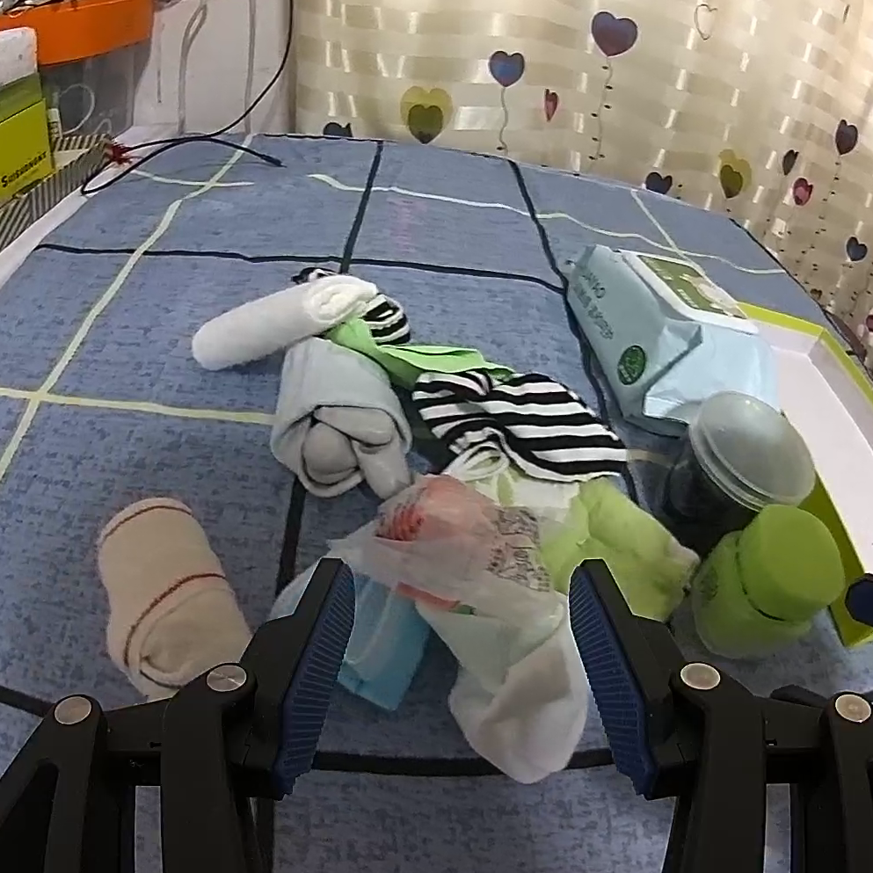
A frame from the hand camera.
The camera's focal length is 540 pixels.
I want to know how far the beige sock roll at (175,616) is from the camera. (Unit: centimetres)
14.3 centimetres.
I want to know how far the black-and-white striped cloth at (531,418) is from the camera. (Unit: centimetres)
21.3 centimetres.
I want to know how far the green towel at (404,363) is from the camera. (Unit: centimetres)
24.9 centimetres.
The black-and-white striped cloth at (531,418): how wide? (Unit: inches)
1.5 inches.
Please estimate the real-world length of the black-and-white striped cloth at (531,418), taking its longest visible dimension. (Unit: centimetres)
9.6 centimetres.
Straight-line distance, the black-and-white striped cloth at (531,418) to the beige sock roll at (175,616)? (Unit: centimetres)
14.9 centimetres.
